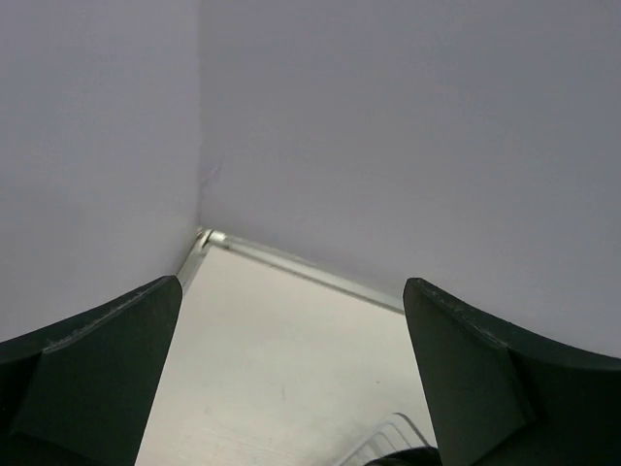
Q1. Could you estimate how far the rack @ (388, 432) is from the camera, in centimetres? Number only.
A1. 54.4

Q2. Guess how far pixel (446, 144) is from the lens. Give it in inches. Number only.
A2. 16.5

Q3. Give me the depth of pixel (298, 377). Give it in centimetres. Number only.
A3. 56.0

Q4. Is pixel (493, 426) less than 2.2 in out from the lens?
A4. nope

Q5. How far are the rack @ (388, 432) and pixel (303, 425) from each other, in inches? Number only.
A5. 5.0

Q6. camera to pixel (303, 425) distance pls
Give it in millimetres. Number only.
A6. 523

